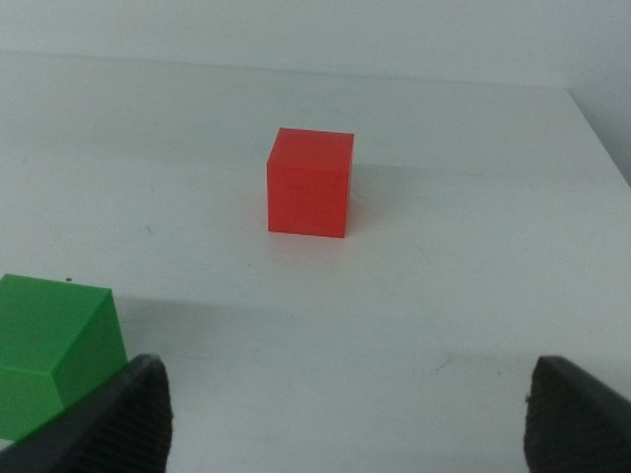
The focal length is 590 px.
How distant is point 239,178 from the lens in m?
0.443

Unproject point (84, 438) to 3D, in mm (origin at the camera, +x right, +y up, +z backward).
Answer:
(-32, -28, -82)

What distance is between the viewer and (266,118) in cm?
52.9

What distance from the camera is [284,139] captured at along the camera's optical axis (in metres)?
0.380

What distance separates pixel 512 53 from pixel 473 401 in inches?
16.93

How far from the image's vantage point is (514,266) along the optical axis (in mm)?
366

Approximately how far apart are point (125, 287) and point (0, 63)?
0.406 metres

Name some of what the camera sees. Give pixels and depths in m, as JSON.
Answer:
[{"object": "red cube", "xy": [309, 181], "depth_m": 0.358}, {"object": "green cube", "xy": [29, 352], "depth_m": 0.232}]

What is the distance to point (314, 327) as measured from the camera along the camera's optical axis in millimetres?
315

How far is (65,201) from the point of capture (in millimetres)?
406

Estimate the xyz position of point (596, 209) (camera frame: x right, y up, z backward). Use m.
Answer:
(0.199, 0.019, -0.424)

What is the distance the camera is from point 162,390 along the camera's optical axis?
0.360ft

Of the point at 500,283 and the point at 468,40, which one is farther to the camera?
the point at 468,40

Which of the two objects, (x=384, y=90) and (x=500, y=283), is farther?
(x=384, y=90)

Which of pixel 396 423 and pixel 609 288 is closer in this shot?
pixel 396 423

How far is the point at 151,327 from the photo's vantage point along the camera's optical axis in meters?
0.311

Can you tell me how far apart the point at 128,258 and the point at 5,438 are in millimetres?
128

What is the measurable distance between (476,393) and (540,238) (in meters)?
0.149
